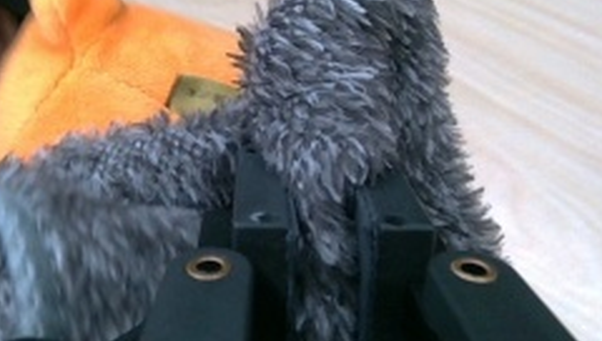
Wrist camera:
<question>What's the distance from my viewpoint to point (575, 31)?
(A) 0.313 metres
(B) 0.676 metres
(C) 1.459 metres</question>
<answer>A</answer>
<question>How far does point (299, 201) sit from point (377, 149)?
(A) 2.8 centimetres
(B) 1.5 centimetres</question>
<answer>B</answer>
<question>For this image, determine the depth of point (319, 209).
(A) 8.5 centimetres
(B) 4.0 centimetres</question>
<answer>A</answer>
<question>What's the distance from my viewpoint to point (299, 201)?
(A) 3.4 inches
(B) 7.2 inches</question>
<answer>A</answer>
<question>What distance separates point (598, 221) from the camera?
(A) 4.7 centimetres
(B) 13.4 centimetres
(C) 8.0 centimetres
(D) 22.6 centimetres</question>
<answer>D</answer>
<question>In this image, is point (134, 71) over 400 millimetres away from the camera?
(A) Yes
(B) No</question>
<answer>B</answer>
